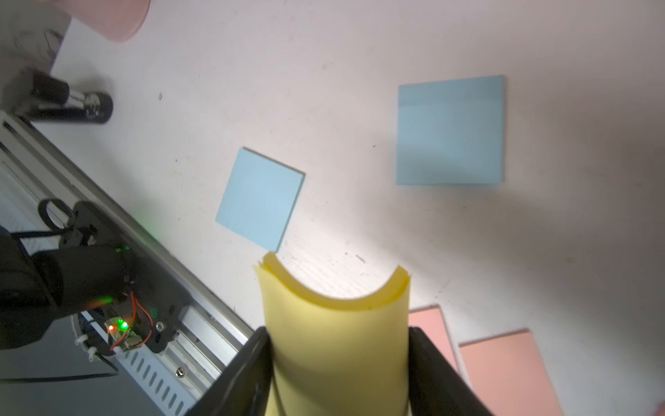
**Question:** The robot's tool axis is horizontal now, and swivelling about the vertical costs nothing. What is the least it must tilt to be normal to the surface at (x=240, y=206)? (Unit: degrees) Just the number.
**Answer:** 90

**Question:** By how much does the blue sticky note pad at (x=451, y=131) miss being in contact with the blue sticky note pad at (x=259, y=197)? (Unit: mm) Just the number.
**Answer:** 87

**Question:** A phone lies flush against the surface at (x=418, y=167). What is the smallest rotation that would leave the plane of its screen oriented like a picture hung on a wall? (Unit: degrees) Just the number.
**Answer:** 89

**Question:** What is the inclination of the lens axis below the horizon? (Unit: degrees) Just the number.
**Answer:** 75

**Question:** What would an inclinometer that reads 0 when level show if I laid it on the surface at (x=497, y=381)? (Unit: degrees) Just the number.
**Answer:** 3

